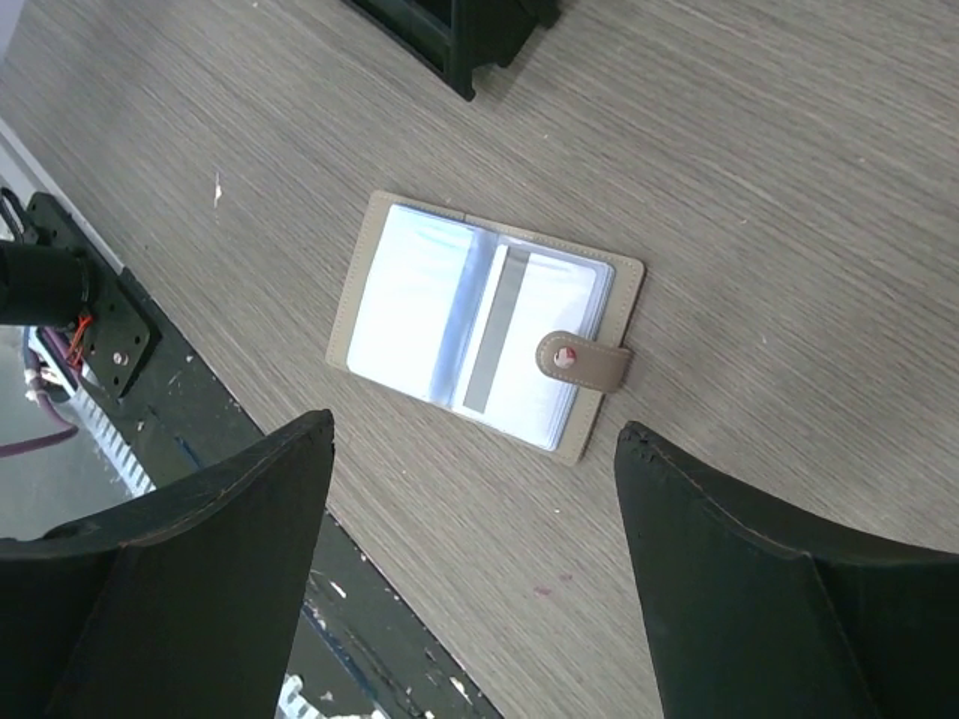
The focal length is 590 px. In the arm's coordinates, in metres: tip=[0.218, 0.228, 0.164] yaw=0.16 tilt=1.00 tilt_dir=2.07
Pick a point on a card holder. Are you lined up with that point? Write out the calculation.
Card holder: pixel (457, 303)
Where the gripper would land if it went straight down: (615, 408)
Offset right in the picture ≈ -0.079 m
Offset up in the picture ≈ 0.053 m
Picture right, in the arm's axes = (cos(yaw), sin(yaw)) = (cos(0.16), sin(0.16)) = (0.987, 0.159)
Picture up, in the arm's axes = (-sin(yaw), cos(yaw)) = (-0.159, 0.987)
Move = offset right × picture right + offset up × picture up = -0.079 × (0.987, 0.159) + 0.053 × (-0.159, 0.987) = (-0.086, 0.040) m
Goal = tip + move = (0.218, 0.228) + (-0.086, 0.040) = (0.132, 0.268) m
Length of the move = √((-0.086)² + 0.040²) = 0.095 m
Lined up (within 0.02 m)? 0.095 ≥ 0.02, so no
